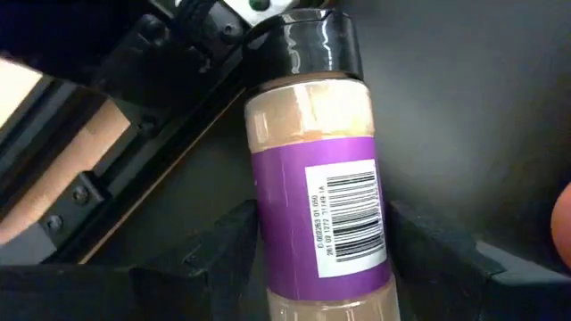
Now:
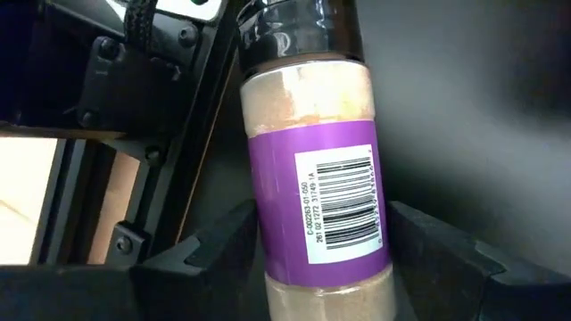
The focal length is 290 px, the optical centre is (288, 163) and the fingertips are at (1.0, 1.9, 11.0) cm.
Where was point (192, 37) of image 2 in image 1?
[234, 36]
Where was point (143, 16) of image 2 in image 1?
[202, 3]
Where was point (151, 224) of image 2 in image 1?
[116, 186]
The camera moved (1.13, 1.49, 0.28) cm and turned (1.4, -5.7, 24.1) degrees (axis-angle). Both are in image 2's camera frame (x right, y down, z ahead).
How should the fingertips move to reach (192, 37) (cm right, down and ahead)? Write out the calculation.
Match in image 1: (234, 36)
Lens distortion: small
Without the rotation = (234, 36) rotated by (-1.4, 5.7, -24.1) degrees = (219, 73)
Parallax in y = 73 - 37 = 36 px
Pixels from centre = 73 - 163 = -90 px
Depth = (focal length * move down - pixels from centre * move ahead) / parallax = (290 * 1.49 - (-90) * 0.28) / 36 = (432.1 - (-25.2)) / 36 = 457.3 / 36 = 12.7 cm
Right of the camera = (x - centre x) * depth / focal length = (192 - 288) * 12.7 / 290 = -4.2 cm
Down from the camera = (y - centre y) * depth / focal length = (37 - 163) * 12.7 / 290 = -5.5 cm
Offset = (right, down, depth) - fingertips = (-4.2, -5.5, 12.7) - (1.0, 1.9, 11.0) = (-5.2, -7.4, 1.7) cm
Would closing now pinch that exact spot? no
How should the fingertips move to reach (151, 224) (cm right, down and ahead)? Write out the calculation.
Match in image 1: (116, 186)
Lens distortion: small
Without the rotation = (116, 186) rotated by (-1.4, 5.7, -24.1) degrees = (176, 251)
Parallax in y = 251 - 224 = 27 px
Pixels from centre = 251 - 163 = 88 px
Depth = (focal length * move down - pixels from centre * move ahead) / parallax = (290 * 1.49 - 88 * 0.28) / 27 = (432.1 - 24.64) / 27 = 407.46 / 27 = 15.1 cm
Right of the camera = (x - centre x) * depth / focal length = (151 - 288) * 15.1 / 290 = -7.1 cm
Down from the camera = (y - centre y) * depth / focal length = (224 - 163) * 15.1 / 290 = 3.2 cm
Offset = (right, down, depth) - fingertips = (-7.1, 3.2, 15.1) - (1.0, 1.9, 11.0) = (-8.1, 1.3, 4.1) cm
Would closing now pinch that exact spot? no
